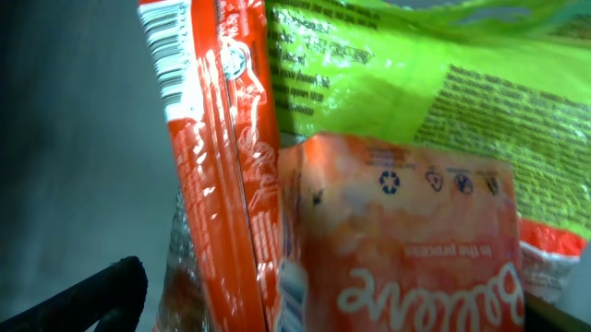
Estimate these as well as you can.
[request] Which one is farther, camera-wise: the spot at (514, 310) or the spot at (38, 26)?
[reply] spot at (38, 26)
[request] In three-dimensional space, how far apart are the spot at (37, 183) and the spot at (30, 74) in centimetres? Leave out the unit.
[reply] 4.0
[request] The spot at (40, 161) is how far from the camera in centimetres? Leave out the unit.
[reply] 11.1
[request] Could you estimate how far the spot at (156, 98) is from the camera in centimetres? Leave out the unit.
[reply] 10.9
[request] At what distance from the camera does the spot at (30, 74) appear in centimetres? Leave out the unit.
[reply] 10.7
[request] distance camera the spot at (37, 183)
Use centimetres. Leave out the unit.
[reply] 11.2
[request] If I'm looking through this camera, how far away is the spot at (174, 173) in centimetres? Leave out the unit.
[reply] 11.1
